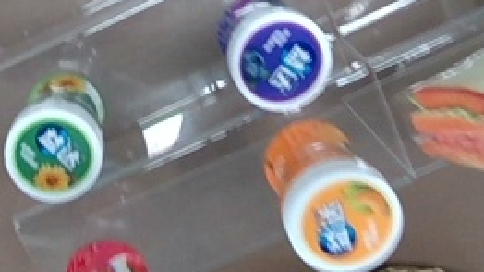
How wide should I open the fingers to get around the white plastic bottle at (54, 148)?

About 2.1 inches, judging by the image.

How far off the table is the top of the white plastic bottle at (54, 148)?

Its top is 6.6 inches up.

